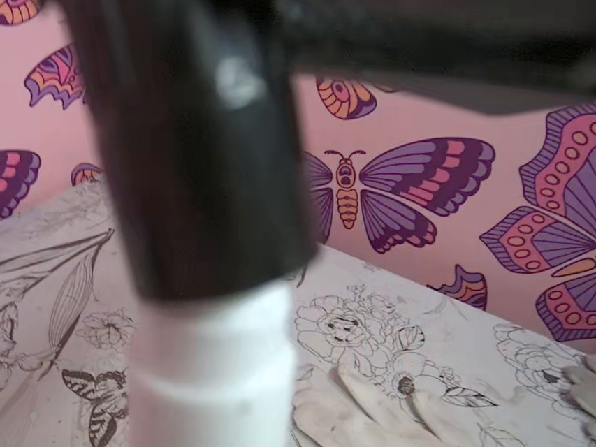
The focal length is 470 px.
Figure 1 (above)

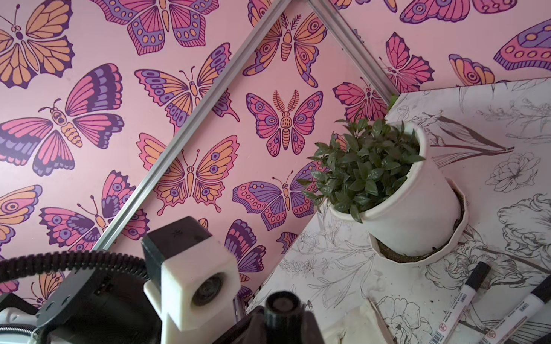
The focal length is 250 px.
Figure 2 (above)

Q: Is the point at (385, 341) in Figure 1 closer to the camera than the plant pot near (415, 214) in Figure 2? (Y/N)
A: N
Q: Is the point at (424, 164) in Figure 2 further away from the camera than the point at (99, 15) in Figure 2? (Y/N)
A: N
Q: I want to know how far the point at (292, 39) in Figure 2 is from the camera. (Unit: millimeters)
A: about 668 mm
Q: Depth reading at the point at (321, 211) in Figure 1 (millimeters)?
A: about 698 mm
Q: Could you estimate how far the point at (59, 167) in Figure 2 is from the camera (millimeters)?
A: about 594 mm
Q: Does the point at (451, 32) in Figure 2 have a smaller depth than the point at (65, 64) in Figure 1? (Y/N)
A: Y
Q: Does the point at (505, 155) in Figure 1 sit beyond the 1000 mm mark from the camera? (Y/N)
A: N
